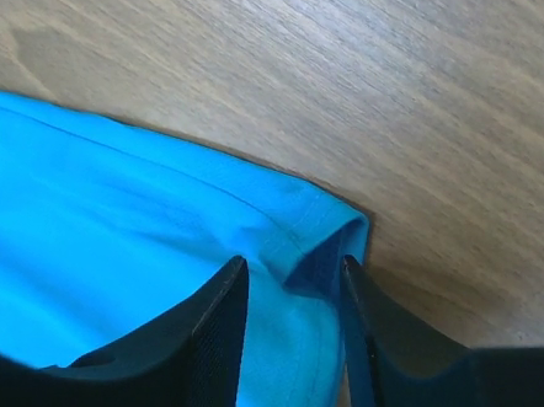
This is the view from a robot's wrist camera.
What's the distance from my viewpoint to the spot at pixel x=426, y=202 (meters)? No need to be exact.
Around 0.15 meters.
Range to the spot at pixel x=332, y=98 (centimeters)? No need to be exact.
15 centimeters.
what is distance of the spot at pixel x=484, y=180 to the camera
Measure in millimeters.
137 millimeters or so.
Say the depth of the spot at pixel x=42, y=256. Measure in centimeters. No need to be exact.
I'd say 22 centimeters.
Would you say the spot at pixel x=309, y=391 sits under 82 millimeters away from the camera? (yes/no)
no
